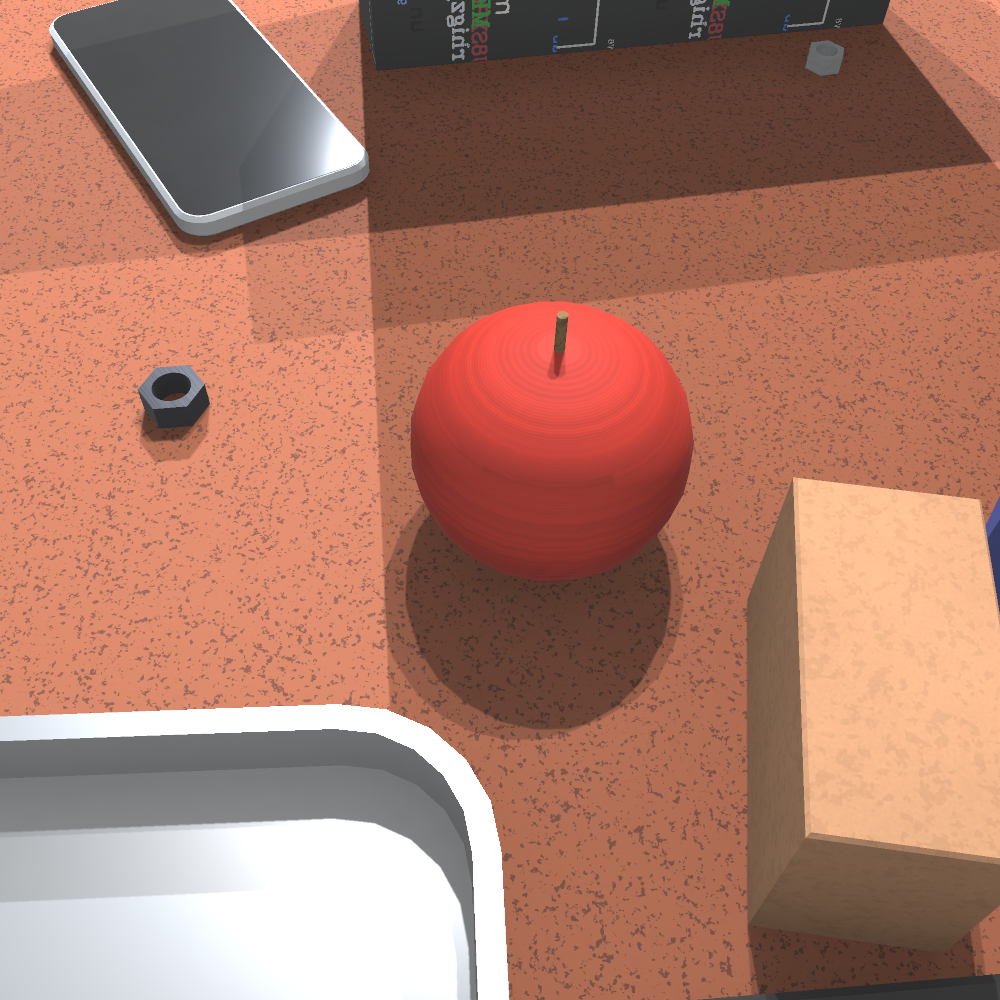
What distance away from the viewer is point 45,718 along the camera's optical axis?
0.236 m

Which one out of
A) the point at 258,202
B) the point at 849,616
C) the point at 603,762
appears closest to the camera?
the point at 849,616

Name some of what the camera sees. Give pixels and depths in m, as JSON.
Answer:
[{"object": "phone", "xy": [208, 110], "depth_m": 0.394}, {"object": "box", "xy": [874, 718], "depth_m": 0.207}]

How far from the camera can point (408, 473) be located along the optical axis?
0.306 meters

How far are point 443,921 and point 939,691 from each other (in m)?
0.110

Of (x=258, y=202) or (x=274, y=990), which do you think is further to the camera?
(x=258, y=202)

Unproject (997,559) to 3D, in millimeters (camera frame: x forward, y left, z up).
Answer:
(270, -121, -14)

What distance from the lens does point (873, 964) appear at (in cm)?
23.0

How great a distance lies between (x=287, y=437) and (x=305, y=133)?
5.22 inches

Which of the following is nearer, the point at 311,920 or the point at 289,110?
the point at 311,920

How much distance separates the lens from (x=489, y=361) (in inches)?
9.78

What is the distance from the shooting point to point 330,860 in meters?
0.237

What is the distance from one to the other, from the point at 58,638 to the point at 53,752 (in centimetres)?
4.2

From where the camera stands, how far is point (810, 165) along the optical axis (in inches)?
15.61

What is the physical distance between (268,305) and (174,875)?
0.178m

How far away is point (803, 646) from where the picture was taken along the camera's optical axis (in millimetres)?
217

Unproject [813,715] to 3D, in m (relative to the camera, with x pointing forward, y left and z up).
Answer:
(0.207, -0.058, -0.040)

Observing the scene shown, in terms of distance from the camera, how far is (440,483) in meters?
0.253
